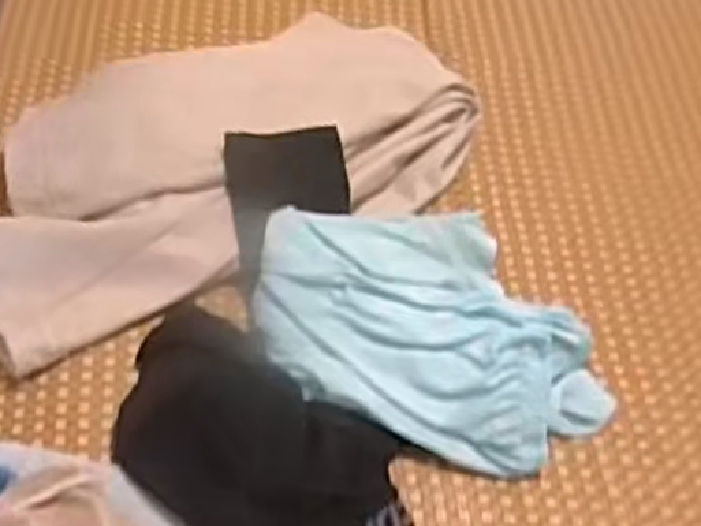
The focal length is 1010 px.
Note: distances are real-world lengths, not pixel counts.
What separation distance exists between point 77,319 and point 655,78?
2.419ft

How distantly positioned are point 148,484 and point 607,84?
2.350 ft

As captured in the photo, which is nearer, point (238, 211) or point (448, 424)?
point (448, 424)

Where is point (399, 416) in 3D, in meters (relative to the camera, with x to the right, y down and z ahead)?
(0.039, 0.124, 0.825)

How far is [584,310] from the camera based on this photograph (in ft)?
3.184

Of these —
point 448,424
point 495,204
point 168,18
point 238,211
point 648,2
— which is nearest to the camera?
point 448,424

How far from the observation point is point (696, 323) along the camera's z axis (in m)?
0.975

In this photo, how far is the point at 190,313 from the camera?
90.3cm

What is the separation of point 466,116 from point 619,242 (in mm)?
198

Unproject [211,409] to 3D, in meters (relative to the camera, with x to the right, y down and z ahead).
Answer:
(-0.107, 0.113, 0.776)

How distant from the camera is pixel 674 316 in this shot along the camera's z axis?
980 mm

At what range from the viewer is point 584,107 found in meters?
1.158

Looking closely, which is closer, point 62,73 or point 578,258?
point 578,258

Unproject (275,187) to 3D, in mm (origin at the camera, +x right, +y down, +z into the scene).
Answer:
(-70, -70, 938)

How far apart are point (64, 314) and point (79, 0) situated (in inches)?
18.75

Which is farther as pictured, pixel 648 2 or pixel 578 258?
pixel 648 2

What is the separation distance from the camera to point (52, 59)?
1.125 m

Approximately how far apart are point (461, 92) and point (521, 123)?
4.35 inches

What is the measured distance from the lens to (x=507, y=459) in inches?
32.80

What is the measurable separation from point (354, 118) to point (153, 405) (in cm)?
35.9

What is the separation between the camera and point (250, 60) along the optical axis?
104.5cm

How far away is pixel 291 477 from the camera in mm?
725

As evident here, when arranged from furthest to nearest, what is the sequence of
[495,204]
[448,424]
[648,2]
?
1. [648,2]
2. [495,204]
3. [448,424]
